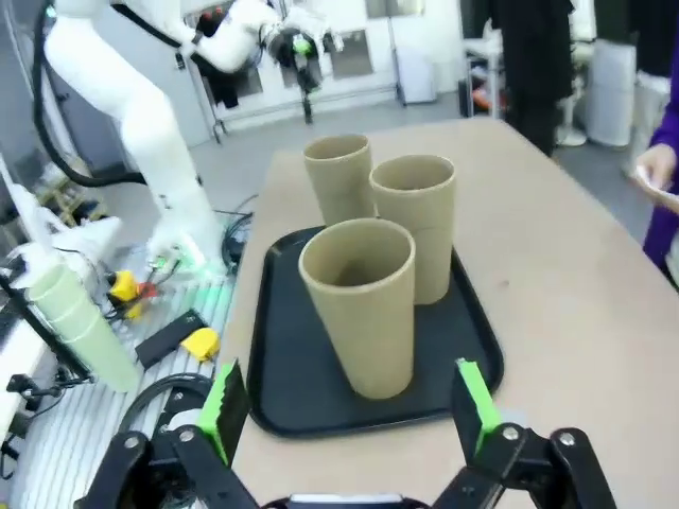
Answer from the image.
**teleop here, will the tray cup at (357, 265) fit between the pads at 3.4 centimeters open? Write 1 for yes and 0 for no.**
0

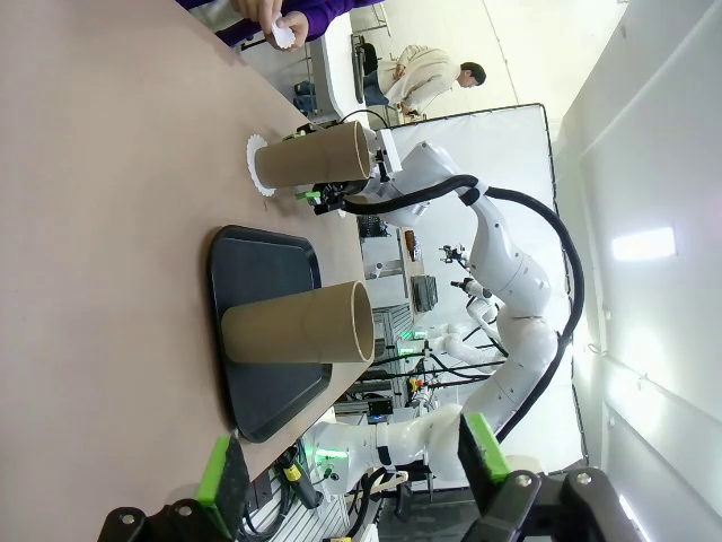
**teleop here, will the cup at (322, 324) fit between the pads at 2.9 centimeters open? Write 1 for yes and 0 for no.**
0

